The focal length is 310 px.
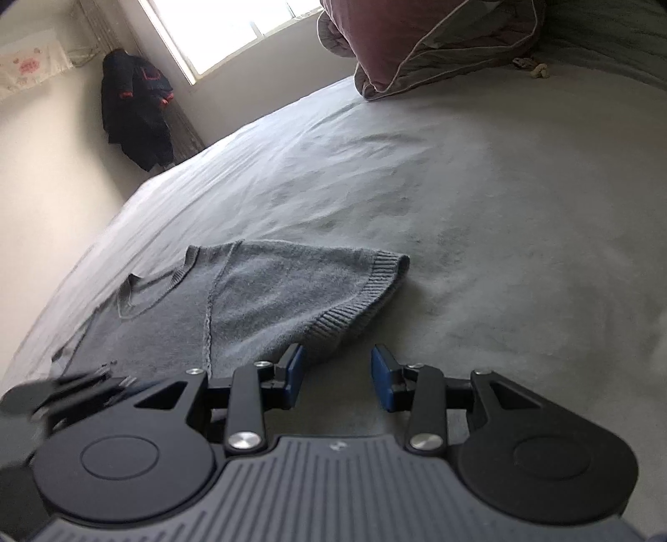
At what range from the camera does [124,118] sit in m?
1.70

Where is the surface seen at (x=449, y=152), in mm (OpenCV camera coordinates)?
(111, -122, 273)

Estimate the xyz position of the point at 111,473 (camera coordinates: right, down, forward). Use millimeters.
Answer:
(-43, 38, 39)

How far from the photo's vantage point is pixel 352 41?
1.386ft

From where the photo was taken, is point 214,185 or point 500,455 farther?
point 214,185

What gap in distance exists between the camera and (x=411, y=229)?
0.22 m

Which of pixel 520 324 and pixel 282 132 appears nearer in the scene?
pixel 520 324

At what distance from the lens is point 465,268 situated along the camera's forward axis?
0.18 meters

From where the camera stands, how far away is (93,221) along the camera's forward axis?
5.517ft

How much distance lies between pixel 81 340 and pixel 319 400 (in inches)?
20.05

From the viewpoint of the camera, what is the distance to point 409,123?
1.232 feet

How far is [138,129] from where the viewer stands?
178.3 cm

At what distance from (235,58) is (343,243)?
7.796ft

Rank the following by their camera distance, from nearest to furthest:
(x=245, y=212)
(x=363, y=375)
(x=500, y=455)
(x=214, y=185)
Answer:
(x=500, y=455)
(x=363, y=375)
(x=245, y=212)
(x=214, y=185)

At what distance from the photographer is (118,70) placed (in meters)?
1.52

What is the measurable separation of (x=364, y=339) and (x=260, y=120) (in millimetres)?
1233

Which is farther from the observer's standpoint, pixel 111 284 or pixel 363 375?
pixel 111 284

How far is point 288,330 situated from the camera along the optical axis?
6.25 inches

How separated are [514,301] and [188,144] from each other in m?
2.72

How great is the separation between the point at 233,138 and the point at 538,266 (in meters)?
1.25

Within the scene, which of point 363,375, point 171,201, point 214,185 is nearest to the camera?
point 363,375

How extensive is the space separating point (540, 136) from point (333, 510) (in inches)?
12.60

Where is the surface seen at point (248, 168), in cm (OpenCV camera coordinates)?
(-18.0, -22.4, 59.3)
